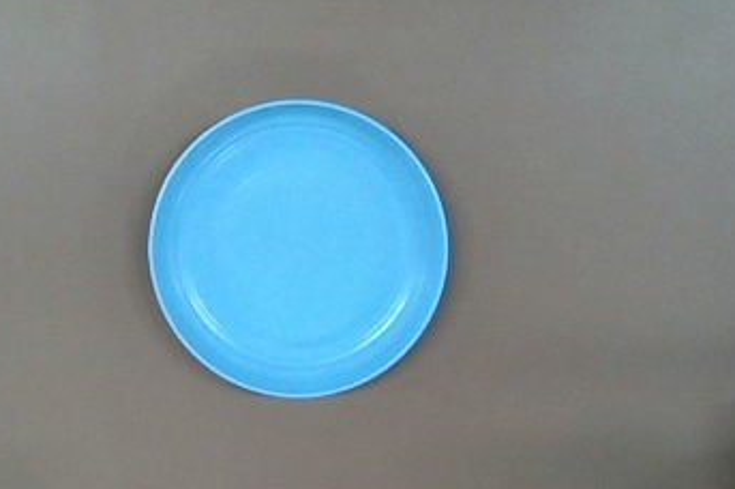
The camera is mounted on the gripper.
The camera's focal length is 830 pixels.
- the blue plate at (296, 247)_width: 19.8 cm.
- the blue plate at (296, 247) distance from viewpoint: 56.3 cm.
